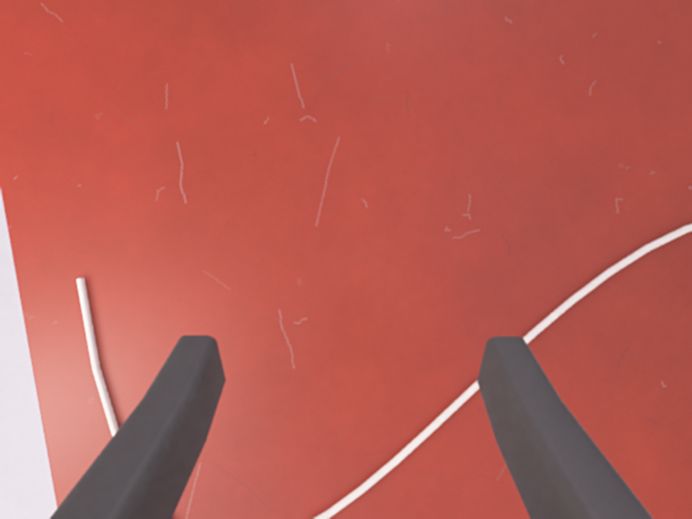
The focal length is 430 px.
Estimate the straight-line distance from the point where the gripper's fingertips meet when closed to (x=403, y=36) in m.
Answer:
0.194

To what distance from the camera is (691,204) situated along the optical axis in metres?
0.222

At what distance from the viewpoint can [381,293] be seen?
8.65 inches

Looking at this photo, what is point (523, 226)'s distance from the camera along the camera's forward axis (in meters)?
0.222

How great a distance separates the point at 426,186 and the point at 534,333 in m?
0.092

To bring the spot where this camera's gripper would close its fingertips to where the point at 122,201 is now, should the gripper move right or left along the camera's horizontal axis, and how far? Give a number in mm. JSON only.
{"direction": "left", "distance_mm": 119}

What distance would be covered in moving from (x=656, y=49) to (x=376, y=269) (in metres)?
0.192

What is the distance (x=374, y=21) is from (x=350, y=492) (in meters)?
0.245

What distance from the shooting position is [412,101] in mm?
229

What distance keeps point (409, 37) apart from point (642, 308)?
18.6 centimetres

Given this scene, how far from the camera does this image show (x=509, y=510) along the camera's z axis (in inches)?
8.24

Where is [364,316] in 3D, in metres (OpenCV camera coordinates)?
(0.010, 0.029, 0.219)

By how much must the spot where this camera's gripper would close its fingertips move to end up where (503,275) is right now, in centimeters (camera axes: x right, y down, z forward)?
(7.9, -1.8, 11.1)

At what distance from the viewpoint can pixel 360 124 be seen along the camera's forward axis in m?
0.228

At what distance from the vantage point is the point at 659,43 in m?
0.230

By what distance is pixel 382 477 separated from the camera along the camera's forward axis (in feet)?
0.694

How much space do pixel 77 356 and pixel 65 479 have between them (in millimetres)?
60

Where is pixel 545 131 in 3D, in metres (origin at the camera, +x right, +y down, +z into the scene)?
(0.105, -0.068, 0.227)

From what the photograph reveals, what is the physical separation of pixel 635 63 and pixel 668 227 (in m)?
0.090

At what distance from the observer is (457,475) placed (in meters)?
0.211

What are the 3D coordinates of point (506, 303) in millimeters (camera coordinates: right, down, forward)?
(82, 22, 219)
